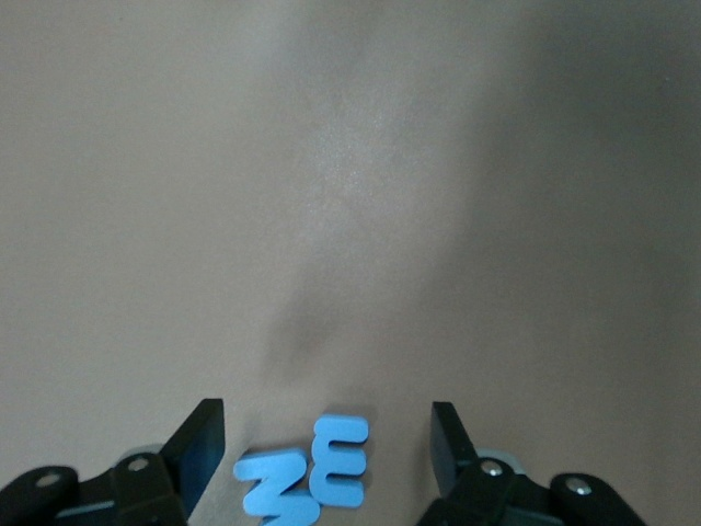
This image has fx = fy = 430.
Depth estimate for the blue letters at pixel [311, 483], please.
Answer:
~18cm.
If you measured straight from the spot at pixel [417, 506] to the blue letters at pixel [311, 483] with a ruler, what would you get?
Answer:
~5cm.
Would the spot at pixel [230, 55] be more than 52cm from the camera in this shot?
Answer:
No.
